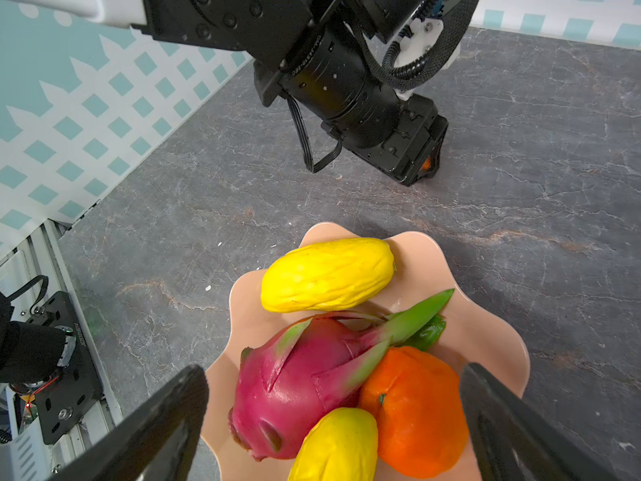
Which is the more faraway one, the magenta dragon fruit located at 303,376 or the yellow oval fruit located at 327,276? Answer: yellow oval fruit
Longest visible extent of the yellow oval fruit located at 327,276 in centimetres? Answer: 11.6
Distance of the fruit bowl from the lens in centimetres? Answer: 20.2
